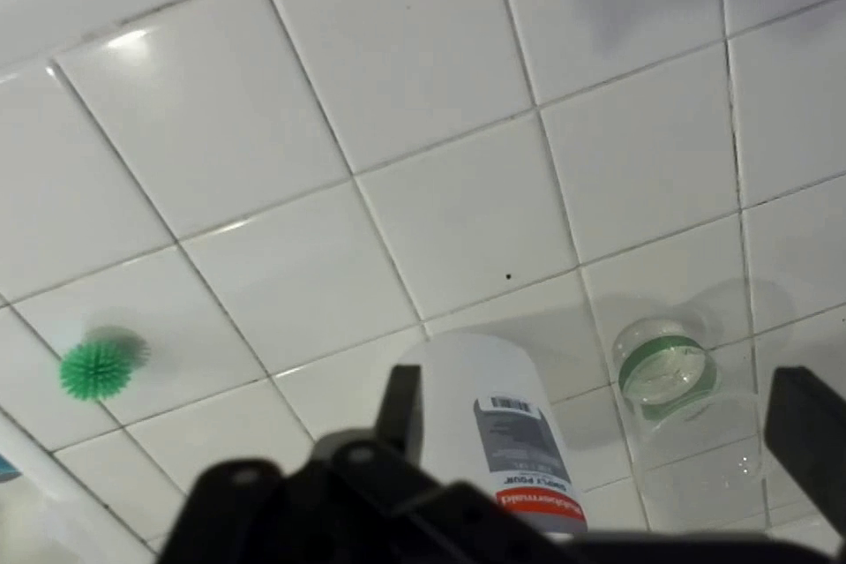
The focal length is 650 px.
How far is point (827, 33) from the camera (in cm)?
36.4
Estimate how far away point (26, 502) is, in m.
0.76
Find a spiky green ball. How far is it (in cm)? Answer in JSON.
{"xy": [97, 364], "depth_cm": 39.3}
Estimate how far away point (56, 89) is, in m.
0.33
